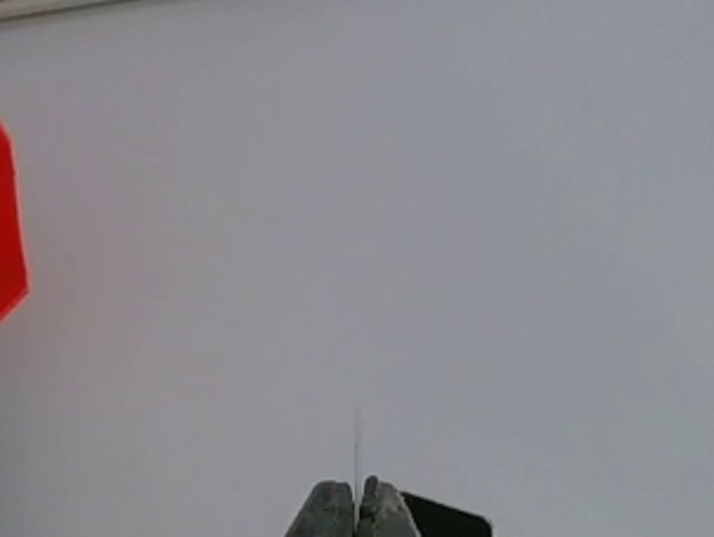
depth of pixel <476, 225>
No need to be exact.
About 0.88 meters
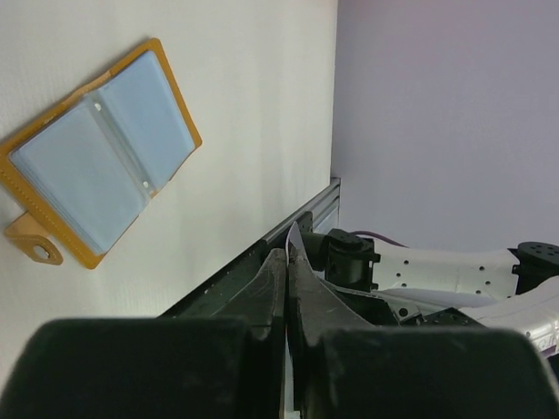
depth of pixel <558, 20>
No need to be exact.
About 0.60 meters
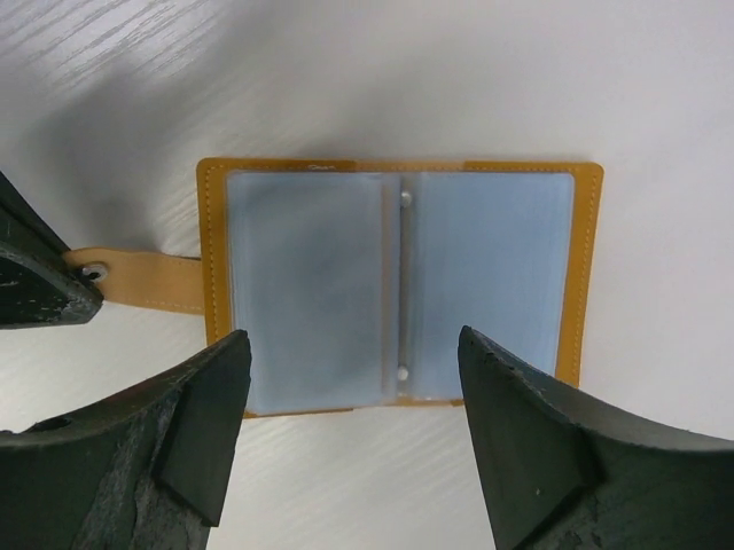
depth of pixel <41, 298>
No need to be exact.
About 0.14 meters
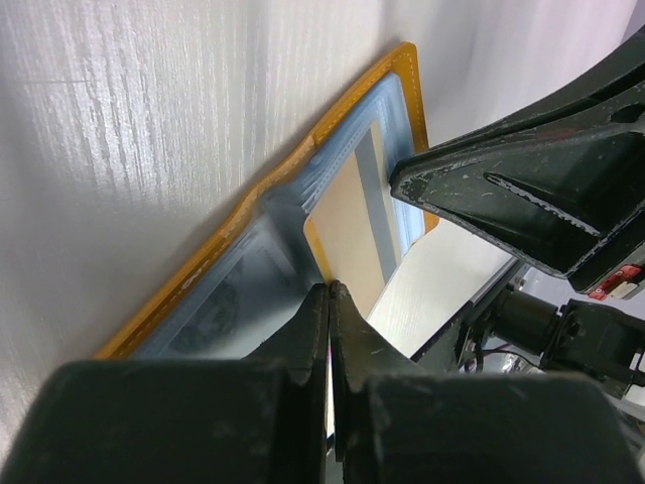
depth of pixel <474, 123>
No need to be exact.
About 0.24 meters
